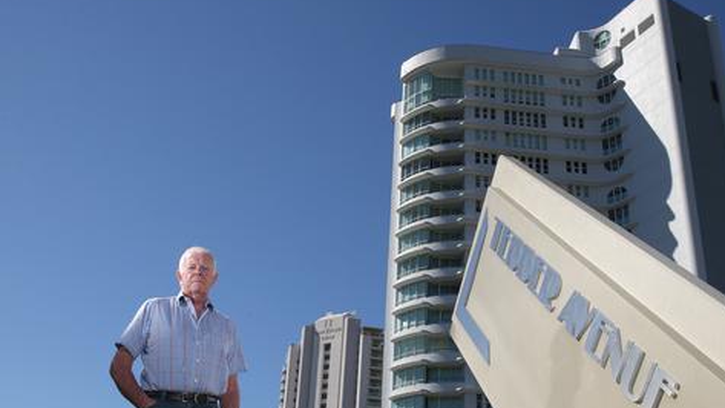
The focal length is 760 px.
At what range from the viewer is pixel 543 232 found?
26.1 ft

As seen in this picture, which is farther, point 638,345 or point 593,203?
point 593,203

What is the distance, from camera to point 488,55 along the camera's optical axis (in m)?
70.2

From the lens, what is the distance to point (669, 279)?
18.5ft

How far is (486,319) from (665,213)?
5479 cm

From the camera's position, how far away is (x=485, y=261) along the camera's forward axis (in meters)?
9.90

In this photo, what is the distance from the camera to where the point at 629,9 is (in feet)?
232

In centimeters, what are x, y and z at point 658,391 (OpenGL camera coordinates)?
(213, -135, -531)

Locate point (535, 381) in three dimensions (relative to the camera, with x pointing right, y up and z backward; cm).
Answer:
(176, -179, -752)

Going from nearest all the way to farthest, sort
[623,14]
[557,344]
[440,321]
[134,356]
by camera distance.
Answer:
1. [134,356]
2. [557,344]
3. [440,321]
4. [623,14]

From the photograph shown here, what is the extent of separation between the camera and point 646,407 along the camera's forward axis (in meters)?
5.43

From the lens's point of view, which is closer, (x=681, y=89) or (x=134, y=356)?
(x=134, y=356)

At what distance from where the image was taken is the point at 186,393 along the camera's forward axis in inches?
180

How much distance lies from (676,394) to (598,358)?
1154 mm

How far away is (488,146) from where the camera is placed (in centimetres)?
6697

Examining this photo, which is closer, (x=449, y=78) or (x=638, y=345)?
(x=638, y=345)

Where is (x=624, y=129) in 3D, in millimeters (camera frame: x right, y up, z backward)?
(23421, 6647, -66759)

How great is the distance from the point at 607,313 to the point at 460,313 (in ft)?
15.4

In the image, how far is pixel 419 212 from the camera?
2598 inches

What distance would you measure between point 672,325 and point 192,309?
344 cm

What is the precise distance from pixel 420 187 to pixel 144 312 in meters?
62.7

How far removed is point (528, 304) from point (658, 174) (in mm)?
57931

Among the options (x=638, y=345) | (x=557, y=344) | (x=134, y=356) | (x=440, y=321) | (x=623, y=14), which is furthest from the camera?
(x=623, y=14)
